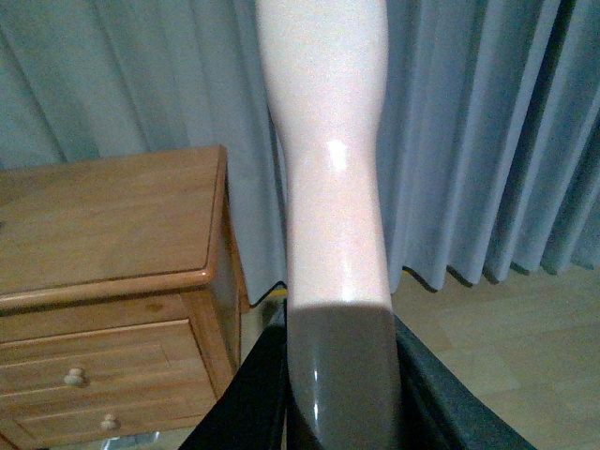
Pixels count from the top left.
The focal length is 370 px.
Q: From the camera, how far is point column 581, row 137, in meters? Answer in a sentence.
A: The estimated depth of point column 581, row 137 from the camera is 0.877 m.
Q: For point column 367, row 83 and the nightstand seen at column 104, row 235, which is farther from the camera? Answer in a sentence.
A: Of the two, point column 367, row 83 and the nightstand seen at column 104, row 235, the farther is the nightstand seen at column 104, row 235.
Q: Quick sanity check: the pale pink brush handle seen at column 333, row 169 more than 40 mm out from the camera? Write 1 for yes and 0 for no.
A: 1
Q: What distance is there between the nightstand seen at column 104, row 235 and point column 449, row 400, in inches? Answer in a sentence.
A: The real-world distance between the nightstand seen at column 104, row 235 and point column 449, row 400 is approximately 23.1 in.
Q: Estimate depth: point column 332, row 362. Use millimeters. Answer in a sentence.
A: Point column 332, row 362 lies at roughly 72 mm from the camera.
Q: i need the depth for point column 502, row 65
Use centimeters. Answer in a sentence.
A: From where the picture was taken, point column 502, row 65 is about 76.9 cm away.
